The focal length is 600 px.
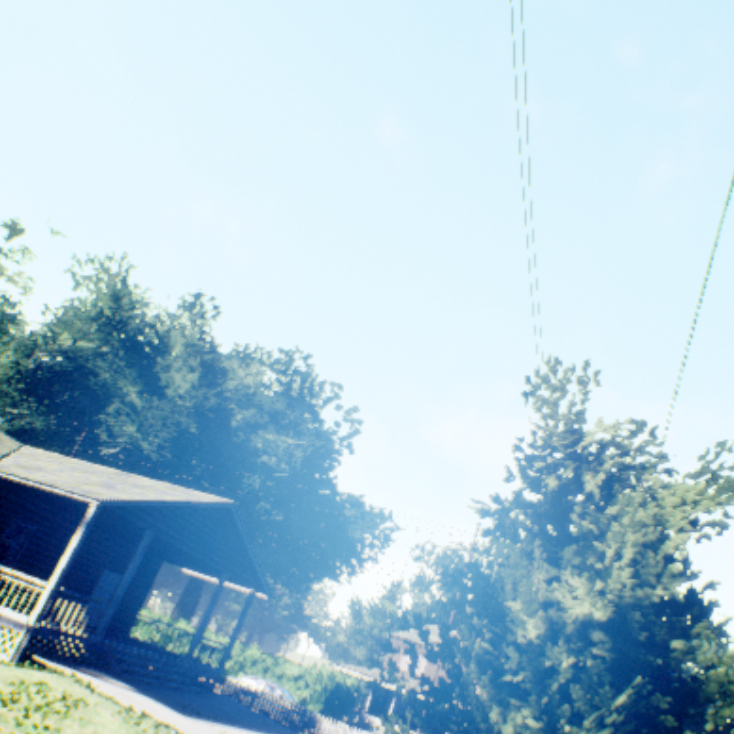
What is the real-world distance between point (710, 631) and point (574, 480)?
1.94m

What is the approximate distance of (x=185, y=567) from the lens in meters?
26.0

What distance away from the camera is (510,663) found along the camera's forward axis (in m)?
4.50

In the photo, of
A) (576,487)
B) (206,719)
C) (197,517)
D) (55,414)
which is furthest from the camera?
(55,414)

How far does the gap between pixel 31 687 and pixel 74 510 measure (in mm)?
10469

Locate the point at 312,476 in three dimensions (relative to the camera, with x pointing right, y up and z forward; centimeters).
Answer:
(-663, -1398, 7378)

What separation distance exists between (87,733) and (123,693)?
251 inches

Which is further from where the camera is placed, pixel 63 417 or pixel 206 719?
pixel 63 417

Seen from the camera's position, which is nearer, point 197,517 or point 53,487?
point 53,487

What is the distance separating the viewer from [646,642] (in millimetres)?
4865

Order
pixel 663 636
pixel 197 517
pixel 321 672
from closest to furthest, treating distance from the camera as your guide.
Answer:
pixel 663 636 → pixel 197 517 → pixel 321 672

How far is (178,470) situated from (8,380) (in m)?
22.1

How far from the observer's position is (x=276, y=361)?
73.1m

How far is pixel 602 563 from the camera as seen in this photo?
473 cm

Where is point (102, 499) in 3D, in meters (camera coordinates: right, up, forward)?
(-7.10, -3.68, 16.30)

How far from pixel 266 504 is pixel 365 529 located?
38.5ft

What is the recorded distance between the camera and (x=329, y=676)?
39872 mm

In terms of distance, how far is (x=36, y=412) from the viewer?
2942 inches

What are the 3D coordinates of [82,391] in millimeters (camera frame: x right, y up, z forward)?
(-32132, -3418, 70519)

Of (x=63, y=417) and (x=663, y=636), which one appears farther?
(x=63, y=417)

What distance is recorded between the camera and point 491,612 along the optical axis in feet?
18.8

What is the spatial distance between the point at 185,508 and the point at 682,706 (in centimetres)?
1780

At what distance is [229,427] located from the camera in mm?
69873
